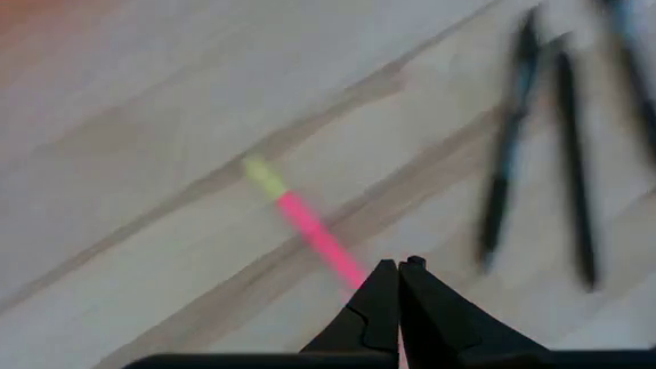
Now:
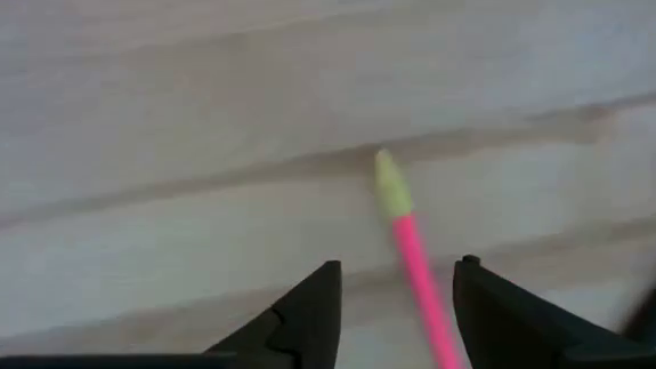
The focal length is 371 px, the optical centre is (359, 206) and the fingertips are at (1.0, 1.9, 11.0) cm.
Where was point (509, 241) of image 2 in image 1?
[374, 181]
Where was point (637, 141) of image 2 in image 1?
[431, 77]
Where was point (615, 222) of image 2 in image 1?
[443, 138]
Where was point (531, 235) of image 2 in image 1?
[388, 170]
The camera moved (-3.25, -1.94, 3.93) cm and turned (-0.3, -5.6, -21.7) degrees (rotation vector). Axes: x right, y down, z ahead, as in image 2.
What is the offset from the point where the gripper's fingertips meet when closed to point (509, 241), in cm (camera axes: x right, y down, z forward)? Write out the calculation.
Same point in image 1: (374, 181)
Lens distortion: small
Corrected for the turn = (374, 181) rotated by (0.3, 5.6, 21.7) degrees = (418, 193)
Disparity in x = 418 - 509 = -91 px
Pixels from centre = 418 - 359 = 59 px
Depth = (focal length × move right - pixels from centre × move ahead) / disparity = (371 × (-3.25) - 59 × 3.93) / (-91) = (-1205.75 - 231.87) / (-91) = -1437.62 / (-91) = 15.8 cm
Right of the camera = (x - centre x) × depth / focal length = (509 - 359) × 15.8 / 371 = 6.4 cm
Down from the camera = (y - centre y) × depth / focal length = (241 - 206) × 15.8 / 371 = 1.5 cm
From the fingertips = (right, down, depth) - fingertips = (6.4, 1.5, 15.8) - (1.0, 1.9, 11.0) = (5.4, -0.4, 4.8) cm
Between the fingers? no
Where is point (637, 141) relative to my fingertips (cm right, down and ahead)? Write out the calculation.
Same point in image 1: (431, 77)
Lens distortion: small
Corrected for the turn = (431, 77) rotated by (0.3, 5.6, 21.7) degrees = (514, 115)
Disparity in x = 514 - 637 = -123 px
Pixels from centre = 514 - 359 = 155 px
Depth = (focal length × move right - pixels from centre × move ahead) / disparity = (371 × (-3.25) - 155 × 3.93) / (-123) = (-1205.75 - 609.15) / (-123) = -1814.9 / (-123) = 14.8 cm
Right of the camera ≈ 11.3 cm
Down from the camera ≈ -2.6 cm
From the fingertips = (right, down, depth) - fingertips = (11.3, -2.6, 14.8) - (1.0, 1.9, 11.0) = (10.3, -4.5, 3.8) cm
Between the fingers? no
